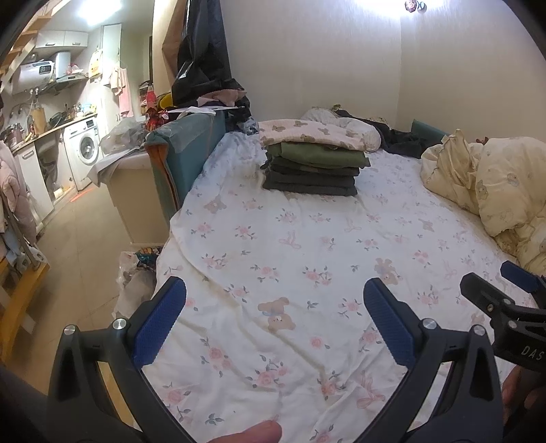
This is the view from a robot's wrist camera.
> Depth of the point at x=282, y=52 from the viewer?
Options: 1176 mm | 587 mm
1176 mm
> Depth of the point at x=108, y=132 from the viewer?
Options: 1015 mm | 1938 mm
1938 mm
> Depth of the point at x=317, y=325 from the viewer?
Options: 163 mm | 94 mm | 280 mm | 483 mm
280 mm
> Depth of the point at x=224, y=55 from the viewer?
Options: 5368 mm | 1758 mm | 1006 mm | 3072 mm
1006 mm
> Depth of the point at x=369, y=149 from the viewer?
Options: 508 mm | 1063 mm
1063 mm
> Depth of the point at x=214, y=245 from the viewer?
Options: 205 mm | 416 mm | 1723 mm | 847 mm
416 mm
